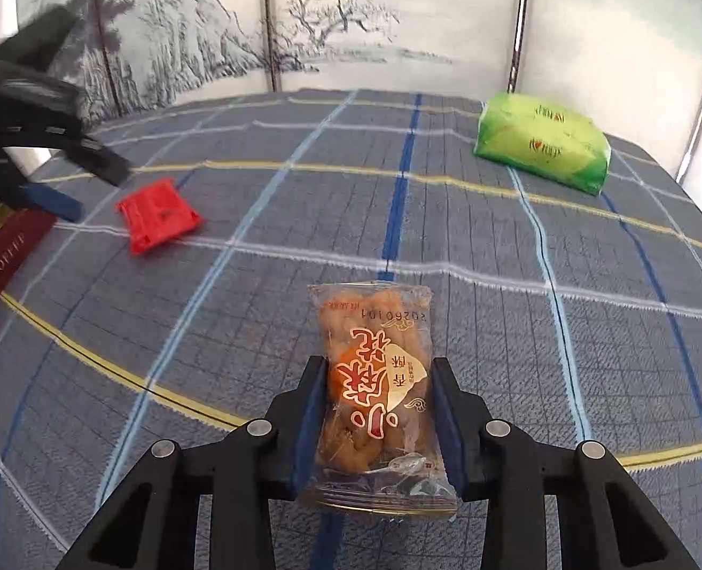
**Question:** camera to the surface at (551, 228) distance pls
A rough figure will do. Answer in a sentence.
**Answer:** The surface at (551, 228) has a depth from the camera of 0.21 m.

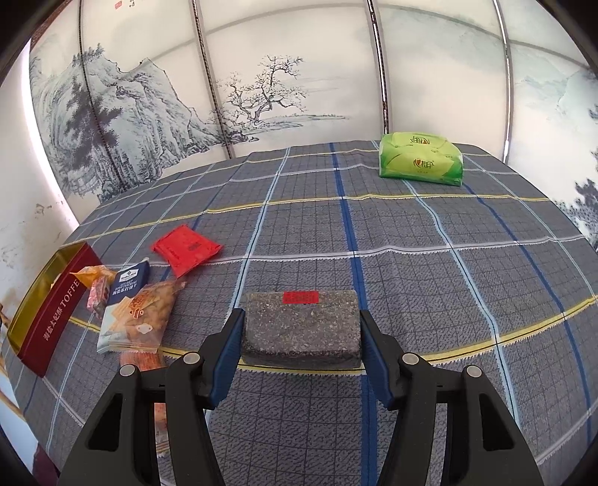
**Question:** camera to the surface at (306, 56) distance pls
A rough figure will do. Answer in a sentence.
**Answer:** The surface at (306, 56) has a depth from the camera of 0.45 m.

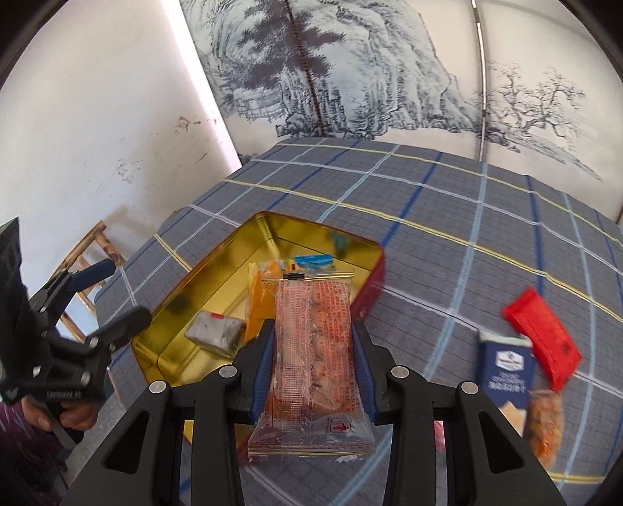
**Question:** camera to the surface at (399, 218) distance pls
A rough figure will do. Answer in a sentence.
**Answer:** The surface at (399, 218) has a depth from the camera of 0.31 m.

